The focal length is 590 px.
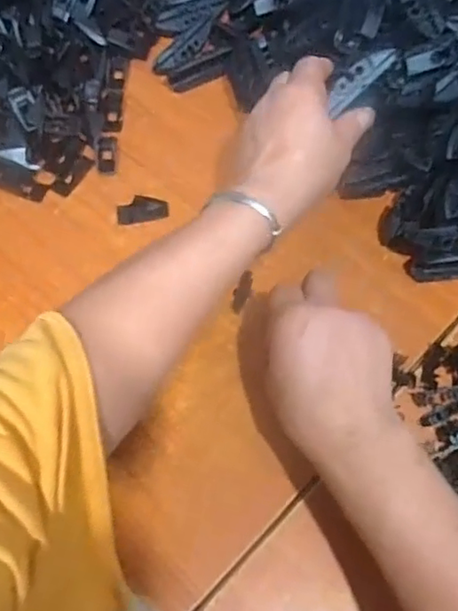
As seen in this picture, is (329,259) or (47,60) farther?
(47,60)

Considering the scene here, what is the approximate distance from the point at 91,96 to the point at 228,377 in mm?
287

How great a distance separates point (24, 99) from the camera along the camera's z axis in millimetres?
506

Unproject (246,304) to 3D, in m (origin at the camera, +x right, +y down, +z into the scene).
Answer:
(0.013, -0.001, 0.450)

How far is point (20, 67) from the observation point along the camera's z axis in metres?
0.509

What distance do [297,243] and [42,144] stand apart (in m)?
0.230

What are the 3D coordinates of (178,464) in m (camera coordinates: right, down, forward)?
(-0.034, 0.108, 0.394)

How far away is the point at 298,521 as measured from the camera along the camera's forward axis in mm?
376

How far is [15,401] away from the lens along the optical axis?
262 millimetres

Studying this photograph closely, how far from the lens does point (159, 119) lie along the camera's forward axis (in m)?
0.533

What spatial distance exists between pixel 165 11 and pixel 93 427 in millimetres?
448

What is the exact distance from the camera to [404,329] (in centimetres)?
44.1

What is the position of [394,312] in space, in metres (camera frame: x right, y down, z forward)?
(0.123, 0.005, 0.446)

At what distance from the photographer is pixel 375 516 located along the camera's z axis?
0.989 ft

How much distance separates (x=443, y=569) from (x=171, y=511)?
17.1 cm

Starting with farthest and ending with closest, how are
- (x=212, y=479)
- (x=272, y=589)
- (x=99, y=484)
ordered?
(x=212, y=479) > (x=272, y=589) > (x=99, y=484)

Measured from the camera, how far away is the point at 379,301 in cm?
45.1

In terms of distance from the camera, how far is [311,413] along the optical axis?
1.106 feet

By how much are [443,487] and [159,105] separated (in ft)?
1.307

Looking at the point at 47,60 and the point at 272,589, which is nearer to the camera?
the point at 272,589

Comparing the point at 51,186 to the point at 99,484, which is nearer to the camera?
the point at 99,484

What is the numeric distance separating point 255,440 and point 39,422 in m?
0.181

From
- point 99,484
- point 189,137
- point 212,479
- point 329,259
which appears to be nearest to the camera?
point 99,484
